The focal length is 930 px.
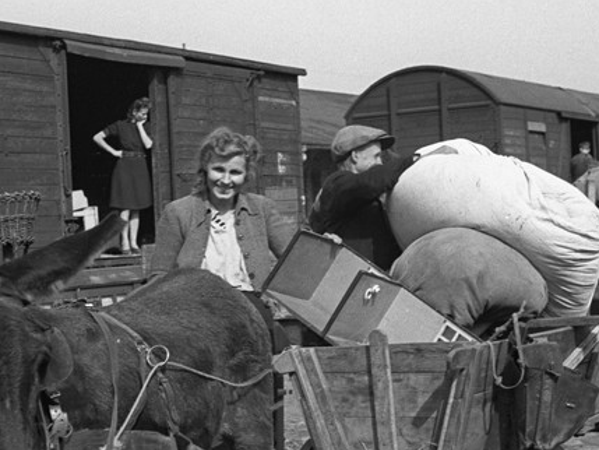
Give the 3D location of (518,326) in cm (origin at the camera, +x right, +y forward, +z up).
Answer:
(93, 388, -43)

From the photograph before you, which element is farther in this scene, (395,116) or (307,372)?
(395,116)

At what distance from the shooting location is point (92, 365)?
3151mm

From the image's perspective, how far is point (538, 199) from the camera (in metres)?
4.43

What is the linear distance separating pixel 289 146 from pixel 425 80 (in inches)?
210

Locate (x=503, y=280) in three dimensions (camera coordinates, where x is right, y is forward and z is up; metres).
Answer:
(0.94, 4.20, -0.25)

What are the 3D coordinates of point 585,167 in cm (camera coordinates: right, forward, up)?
(373, 1190, 76)

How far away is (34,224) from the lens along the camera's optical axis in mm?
11501

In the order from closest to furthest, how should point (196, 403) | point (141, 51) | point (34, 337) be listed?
point (34, 337) → point (196, 403) → point (141, 51)

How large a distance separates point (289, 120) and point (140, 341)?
12.4 meters

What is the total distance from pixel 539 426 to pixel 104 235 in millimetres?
1947

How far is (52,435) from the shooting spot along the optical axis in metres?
2.78

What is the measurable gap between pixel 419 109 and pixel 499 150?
8.23ft

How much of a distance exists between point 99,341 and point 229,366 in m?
0.87

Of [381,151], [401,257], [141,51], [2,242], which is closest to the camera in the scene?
[401,257]

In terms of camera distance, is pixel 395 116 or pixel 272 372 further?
pixel 395 116

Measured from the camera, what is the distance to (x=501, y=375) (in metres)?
3.83

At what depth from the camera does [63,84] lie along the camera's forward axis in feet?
40.4

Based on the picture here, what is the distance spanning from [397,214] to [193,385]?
5.14ft

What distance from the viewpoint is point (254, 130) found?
48.8 feet

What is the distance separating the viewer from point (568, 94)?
22.3 metres

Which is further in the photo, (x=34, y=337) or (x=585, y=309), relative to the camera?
(x=585, y=309)

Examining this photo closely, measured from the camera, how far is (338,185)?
15.8 ft
